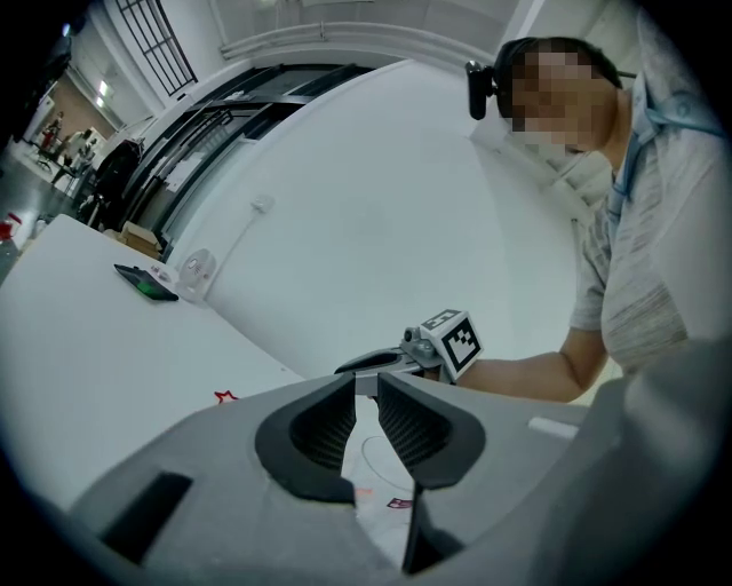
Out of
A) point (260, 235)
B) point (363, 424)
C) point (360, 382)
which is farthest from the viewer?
point (260, 235)

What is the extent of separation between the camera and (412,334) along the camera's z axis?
24.4cm

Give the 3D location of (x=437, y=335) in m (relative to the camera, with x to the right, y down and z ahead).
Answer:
(0.083, 0.055, 0.189)

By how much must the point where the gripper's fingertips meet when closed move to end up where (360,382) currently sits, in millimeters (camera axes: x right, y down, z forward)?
(-15, 61, 85)

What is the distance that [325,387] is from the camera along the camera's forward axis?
85 millimetres

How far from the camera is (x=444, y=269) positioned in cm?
67.4

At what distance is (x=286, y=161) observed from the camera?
746 millimetres

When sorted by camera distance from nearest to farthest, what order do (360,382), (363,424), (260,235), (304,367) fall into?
(360,382), (363,424), (304,367), (260,235)

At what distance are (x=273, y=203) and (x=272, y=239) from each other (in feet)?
0.645

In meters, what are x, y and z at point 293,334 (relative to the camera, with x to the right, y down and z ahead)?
(-0.269, 0.168, 0.595)

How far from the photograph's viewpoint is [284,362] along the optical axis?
572 millimetres

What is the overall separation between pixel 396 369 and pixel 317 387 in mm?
136

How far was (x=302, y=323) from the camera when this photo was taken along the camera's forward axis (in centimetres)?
60.5

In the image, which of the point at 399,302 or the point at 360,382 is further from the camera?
the point at 399,302

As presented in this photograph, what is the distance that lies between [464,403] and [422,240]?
70.6 centimetres

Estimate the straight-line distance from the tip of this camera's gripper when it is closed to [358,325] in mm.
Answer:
511

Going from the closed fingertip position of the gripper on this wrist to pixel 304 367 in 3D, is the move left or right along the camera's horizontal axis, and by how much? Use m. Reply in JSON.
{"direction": "left", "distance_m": 0.232}

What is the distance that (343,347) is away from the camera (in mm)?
596

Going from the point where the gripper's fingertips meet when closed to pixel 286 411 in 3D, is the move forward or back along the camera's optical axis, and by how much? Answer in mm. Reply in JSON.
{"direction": "back", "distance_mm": 51}

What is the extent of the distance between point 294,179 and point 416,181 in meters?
0.603

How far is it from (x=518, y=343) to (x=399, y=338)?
23.64 inches

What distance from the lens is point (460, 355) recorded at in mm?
190

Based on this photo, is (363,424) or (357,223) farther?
(357,223)

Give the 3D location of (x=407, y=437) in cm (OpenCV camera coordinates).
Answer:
(2.2, 8.0, 7.5)

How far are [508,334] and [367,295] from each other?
0.665 meters

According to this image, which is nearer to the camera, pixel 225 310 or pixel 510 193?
pixel 225 310

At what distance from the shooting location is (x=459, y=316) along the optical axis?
0.203m
